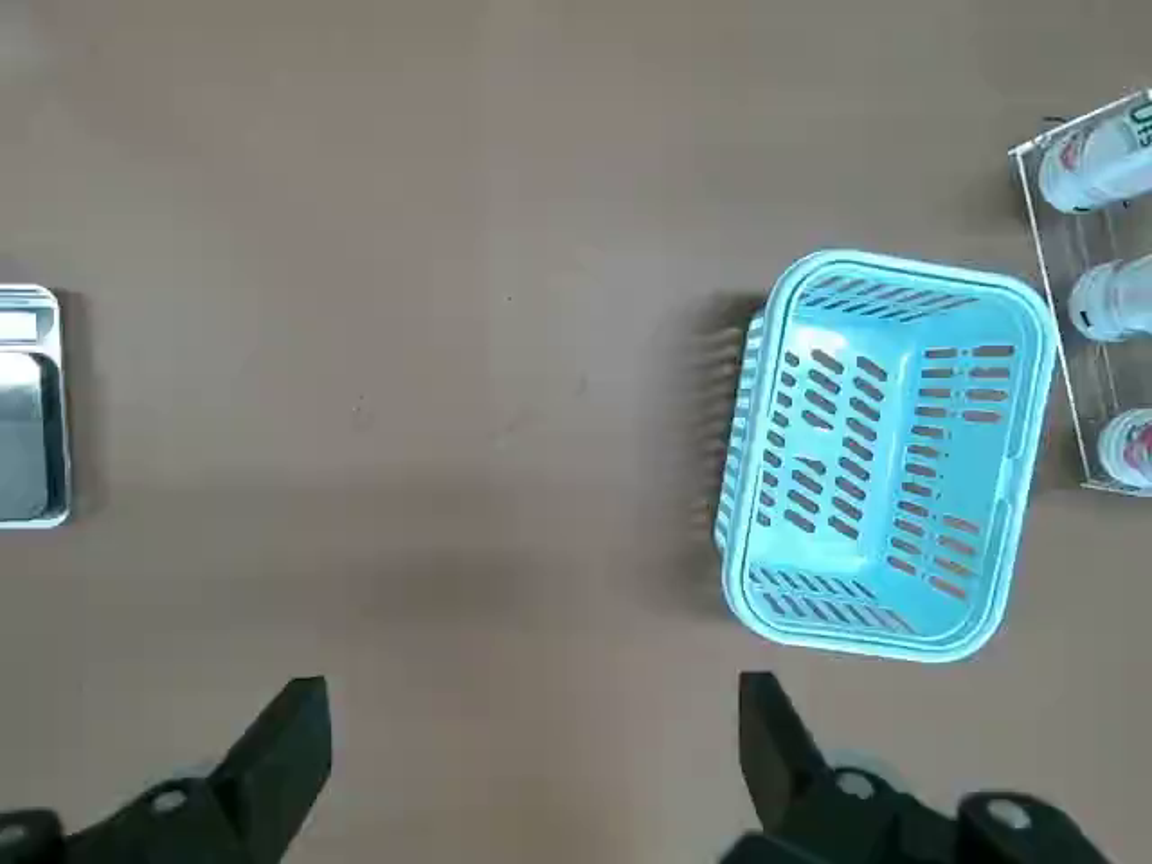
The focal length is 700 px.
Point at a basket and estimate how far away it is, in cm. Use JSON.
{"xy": [897, 377], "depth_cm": 61.5}
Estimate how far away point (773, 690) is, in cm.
12.9
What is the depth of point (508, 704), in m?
0.631
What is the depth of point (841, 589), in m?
0.598
